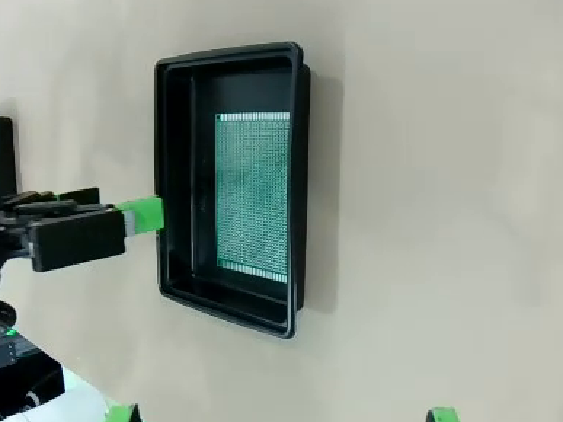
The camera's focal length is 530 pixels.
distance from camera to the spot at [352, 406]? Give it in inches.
14 inches
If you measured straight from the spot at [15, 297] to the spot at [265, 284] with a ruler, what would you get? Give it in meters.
0.54 meters
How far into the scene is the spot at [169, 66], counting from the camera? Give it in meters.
0.38 meters
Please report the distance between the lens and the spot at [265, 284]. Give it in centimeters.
38 centimeters
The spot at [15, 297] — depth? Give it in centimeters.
74 centimeters
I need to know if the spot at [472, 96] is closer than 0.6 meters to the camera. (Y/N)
Y
